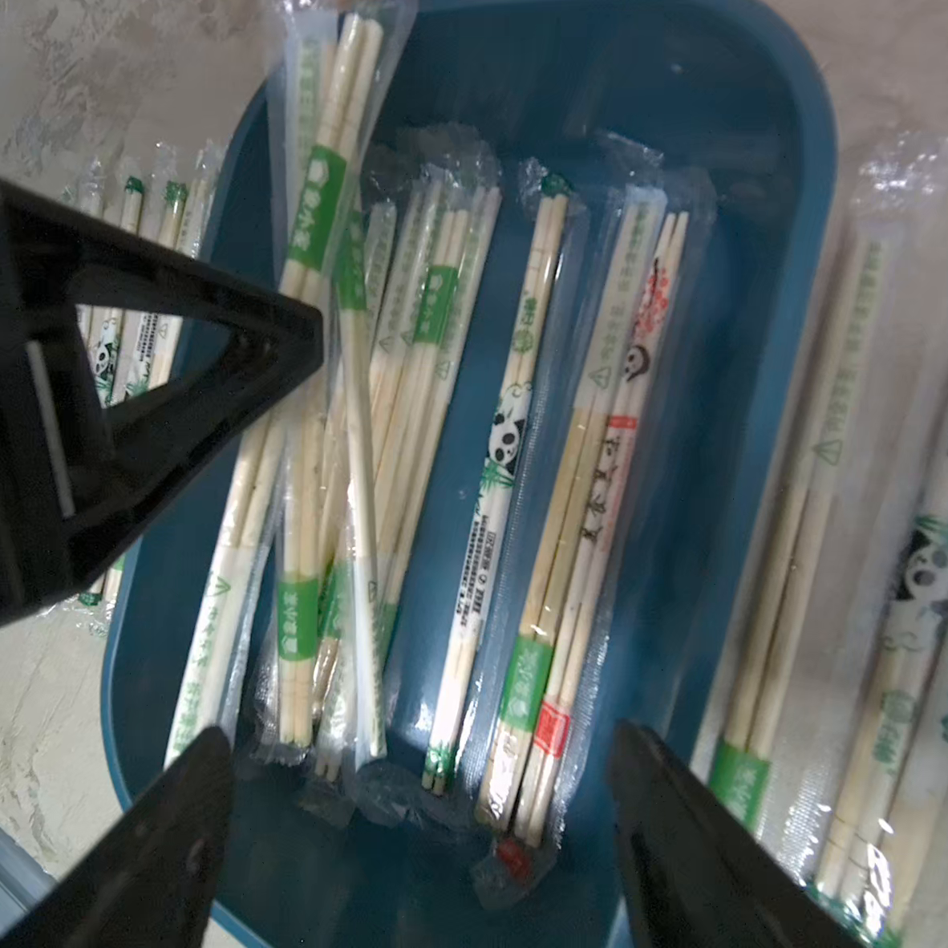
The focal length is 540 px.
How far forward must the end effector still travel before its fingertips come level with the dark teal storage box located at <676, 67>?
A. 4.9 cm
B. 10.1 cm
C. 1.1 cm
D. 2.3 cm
B
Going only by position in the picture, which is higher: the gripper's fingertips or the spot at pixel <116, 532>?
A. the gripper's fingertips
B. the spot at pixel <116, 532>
B
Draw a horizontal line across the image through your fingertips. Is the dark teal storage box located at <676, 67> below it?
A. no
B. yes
A
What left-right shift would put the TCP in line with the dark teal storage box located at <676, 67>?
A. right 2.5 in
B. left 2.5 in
A
